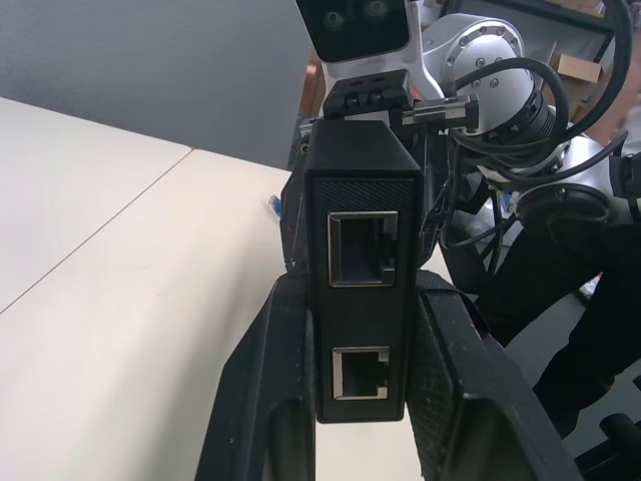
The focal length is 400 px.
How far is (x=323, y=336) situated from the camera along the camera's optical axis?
0.256 ft

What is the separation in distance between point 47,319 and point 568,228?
0.410 meters

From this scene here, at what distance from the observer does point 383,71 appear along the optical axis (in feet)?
0.555

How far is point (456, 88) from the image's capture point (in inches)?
9.72

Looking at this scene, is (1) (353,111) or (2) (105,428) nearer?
(1) (353,111)

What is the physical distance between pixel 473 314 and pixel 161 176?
1.702 feet

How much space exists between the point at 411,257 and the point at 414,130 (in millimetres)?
110

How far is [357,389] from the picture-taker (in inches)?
3.20

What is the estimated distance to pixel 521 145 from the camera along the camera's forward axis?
0.265m

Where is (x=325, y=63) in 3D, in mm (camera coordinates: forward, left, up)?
(169, -2, 76)

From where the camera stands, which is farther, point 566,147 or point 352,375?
point 566,147

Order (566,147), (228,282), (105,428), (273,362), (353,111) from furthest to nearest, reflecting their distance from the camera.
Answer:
(228,282) > (566,147) > (105,428) > (353,111) > (273,362)

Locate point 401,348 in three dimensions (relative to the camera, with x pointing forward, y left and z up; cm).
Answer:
(7.8, -1.6, -2.1)

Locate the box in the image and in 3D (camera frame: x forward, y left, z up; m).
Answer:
[362,292], at (0.075, -0.008, -0.009)

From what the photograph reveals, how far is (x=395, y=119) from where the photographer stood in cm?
16.3

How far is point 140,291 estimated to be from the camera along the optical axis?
1.109 ft

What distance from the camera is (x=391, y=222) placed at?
0.235 feet

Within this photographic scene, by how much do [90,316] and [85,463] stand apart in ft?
0.386
